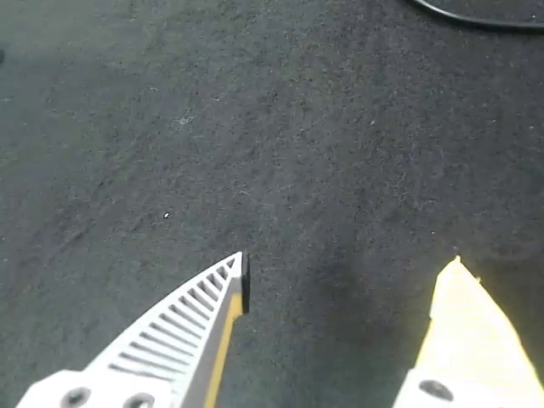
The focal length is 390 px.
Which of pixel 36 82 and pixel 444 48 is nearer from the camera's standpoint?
pixel 444 48

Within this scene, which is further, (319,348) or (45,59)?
(45,59)

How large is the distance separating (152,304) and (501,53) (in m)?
0.192

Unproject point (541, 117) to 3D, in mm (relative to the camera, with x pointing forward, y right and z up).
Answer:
(160, 115, 34)

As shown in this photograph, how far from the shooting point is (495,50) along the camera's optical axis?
0.174 metres

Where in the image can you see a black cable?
(476, 23)

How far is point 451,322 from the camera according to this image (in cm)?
9.5

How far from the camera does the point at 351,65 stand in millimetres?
189

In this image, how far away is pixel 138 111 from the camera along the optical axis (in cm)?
21.0

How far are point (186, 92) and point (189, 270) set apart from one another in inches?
3.76

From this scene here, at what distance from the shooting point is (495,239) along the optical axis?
15.0cm

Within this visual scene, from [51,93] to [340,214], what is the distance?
0.183 m

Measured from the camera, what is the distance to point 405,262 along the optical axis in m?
0.155

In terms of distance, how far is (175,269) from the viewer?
176mm

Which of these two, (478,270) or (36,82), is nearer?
(478,270)

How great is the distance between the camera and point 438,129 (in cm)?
16.9

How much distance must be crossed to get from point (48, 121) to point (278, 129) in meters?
0.135

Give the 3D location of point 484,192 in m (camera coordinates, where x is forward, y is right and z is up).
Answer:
(0.156, 0.089, 0.003)
